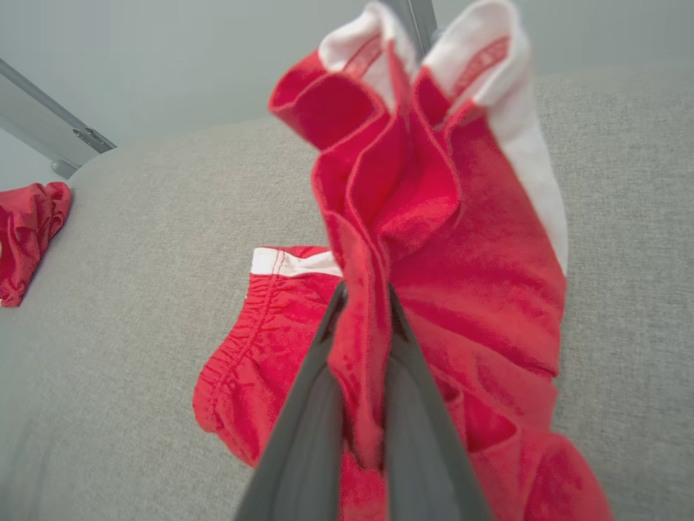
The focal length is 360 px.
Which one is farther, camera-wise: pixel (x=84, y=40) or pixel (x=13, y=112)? pixel (x=13, y=112)
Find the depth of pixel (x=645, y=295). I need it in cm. 17.1
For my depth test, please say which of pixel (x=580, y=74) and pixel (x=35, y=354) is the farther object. pixel (x=35, y=354)
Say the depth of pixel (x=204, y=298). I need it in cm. 28.8
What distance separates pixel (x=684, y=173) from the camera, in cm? 19.1
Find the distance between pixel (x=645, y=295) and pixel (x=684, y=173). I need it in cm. 8.1
